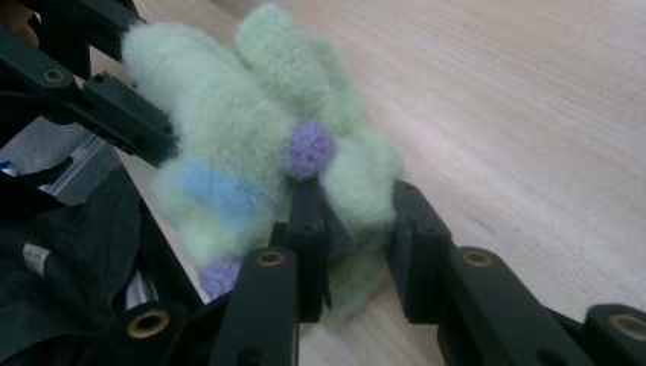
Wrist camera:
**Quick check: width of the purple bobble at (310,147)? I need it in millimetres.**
16 mm

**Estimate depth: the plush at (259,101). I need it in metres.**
0.093 m

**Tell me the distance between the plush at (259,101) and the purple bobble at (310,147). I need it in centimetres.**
2.0 cm

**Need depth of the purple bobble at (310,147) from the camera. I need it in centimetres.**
8.7 cm

